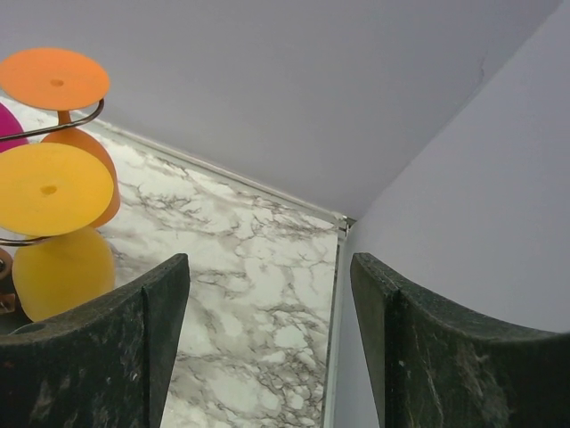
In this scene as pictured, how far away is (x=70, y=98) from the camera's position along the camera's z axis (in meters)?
0.273

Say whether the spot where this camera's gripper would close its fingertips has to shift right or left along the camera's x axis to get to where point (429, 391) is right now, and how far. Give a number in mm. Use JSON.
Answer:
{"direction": "right", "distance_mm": 37}

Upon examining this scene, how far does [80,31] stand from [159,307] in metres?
0.638

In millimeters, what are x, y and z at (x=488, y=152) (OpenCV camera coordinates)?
(272, -86, 468)

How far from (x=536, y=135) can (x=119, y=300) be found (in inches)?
18.37

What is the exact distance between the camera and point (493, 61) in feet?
1.630

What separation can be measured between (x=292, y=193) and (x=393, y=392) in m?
0.688

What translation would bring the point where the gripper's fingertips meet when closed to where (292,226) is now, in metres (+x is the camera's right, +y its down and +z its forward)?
(0.019, 0.005, 0.578)

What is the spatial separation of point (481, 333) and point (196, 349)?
20.76 inches

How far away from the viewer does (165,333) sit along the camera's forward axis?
0.380 ft

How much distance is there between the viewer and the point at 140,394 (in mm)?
96

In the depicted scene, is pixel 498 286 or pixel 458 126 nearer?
pixel 498 286

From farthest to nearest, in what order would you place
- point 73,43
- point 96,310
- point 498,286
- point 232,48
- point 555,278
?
point 73,43 > point 232,48 > point 498,286 > point 555,278 > point 96,310

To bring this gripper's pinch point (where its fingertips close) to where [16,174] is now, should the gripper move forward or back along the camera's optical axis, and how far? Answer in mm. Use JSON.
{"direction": "forward", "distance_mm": 77}

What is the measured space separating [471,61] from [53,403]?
23.50 inches

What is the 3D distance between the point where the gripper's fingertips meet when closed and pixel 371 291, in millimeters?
48

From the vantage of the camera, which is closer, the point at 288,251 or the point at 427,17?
the point at 427,17

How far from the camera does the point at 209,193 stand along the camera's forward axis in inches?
27.41

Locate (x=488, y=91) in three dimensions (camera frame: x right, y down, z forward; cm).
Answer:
(29.7, -18.3, 51.0)

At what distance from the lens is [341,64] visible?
54.0 centimetres

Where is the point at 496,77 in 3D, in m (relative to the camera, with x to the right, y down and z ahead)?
(0.305, -0.201, 0.504)

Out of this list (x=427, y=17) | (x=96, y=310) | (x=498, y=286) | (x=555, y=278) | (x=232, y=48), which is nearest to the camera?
(x=96, y=310)

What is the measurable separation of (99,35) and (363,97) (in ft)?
1.460

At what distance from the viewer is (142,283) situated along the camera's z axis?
0.106 metres

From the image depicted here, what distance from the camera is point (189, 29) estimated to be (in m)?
0.538

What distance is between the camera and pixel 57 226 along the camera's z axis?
8.53 inches
